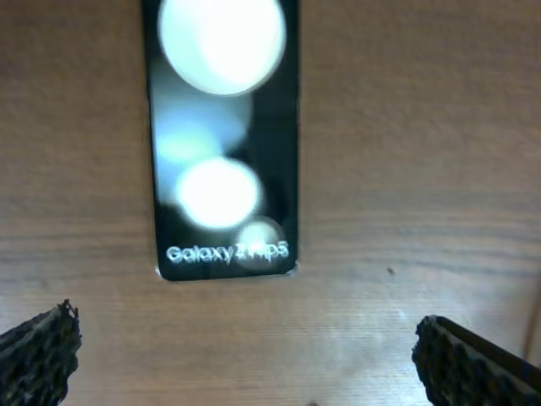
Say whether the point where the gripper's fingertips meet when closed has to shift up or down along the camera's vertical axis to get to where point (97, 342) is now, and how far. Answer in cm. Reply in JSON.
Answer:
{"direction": "down", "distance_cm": 3.8}

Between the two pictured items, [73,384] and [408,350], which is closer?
[73,384]

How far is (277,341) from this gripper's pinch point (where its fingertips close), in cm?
11.5

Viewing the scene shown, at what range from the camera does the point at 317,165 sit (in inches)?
7.47

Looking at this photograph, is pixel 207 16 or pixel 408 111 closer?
pixel 207 16

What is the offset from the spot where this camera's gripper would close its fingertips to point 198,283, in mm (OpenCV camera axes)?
(-32, 8, 94)

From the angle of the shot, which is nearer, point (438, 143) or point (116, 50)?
point (116, 50)

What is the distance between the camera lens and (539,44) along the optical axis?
200 millimetres

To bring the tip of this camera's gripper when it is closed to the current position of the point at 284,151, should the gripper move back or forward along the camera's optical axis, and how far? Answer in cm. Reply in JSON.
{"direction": "forward", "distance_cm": 8.6}

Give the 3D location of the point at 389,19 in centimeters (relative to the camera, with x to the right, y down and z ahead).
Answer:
(5.9, -9.1, 18.4)

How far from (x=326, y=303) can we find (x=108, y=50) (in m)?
0.168

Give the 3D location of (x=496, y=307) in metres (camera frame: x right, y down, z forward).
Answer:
(0.134, 0.062, 0.221)

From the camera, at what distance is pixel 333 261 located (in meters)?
0.199

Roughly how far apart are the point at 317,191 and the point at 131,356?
13.1 centimetres

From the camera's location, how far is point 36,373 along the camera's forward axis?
0.075m

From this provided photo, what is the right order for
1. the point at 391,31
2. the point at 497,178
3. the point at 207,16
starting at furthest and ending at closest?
the point at 497,178 → the point at 391,31 → the point at 207,16

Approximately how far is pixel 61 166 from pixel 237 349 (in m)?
0.130

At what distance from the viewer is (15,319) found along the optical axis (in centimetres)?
17.6

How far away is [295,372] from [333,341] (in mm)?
28

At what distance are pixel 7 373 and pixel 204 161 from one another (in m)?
0.122

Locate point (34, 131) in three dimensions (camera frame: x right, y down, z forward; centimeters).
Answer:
(-11.0, -3.3, 16.5)

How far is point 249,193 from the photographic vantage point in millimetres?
181

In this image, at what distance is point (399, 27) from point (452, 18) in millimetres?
29

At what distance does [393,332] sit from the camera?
8.36 inches

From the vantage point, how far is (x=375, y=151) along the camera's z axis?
19.4 centimetres

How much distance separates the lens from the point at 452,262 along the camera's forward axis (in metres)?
0.212

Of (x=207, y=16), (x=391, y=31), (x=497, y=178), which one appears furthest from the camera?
(x=497, y=178)
